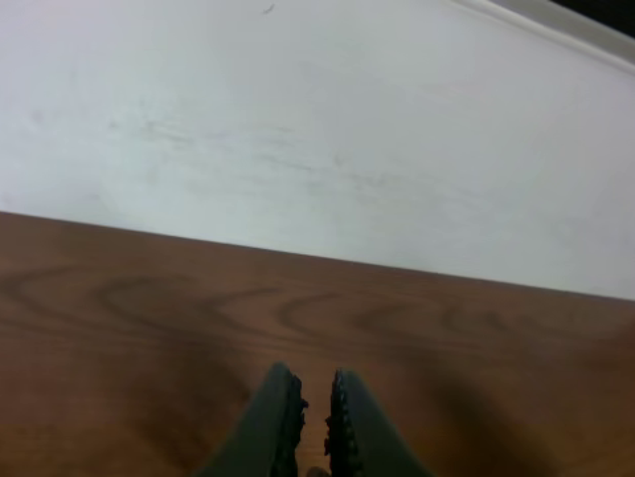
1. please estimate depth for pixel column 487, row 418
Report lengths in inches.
20.5 inches
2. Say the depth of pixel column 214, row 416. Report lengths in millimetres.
402 millimetres
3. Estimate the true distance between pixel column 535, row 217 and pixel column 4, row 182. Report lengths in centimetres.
67.4 centimetres
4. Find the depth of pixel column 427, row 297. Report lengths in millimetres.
637 millimetres
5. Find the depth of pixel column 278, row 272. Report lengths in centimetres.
56.2 centimetres
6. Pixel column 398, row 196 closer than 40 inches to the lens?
yes
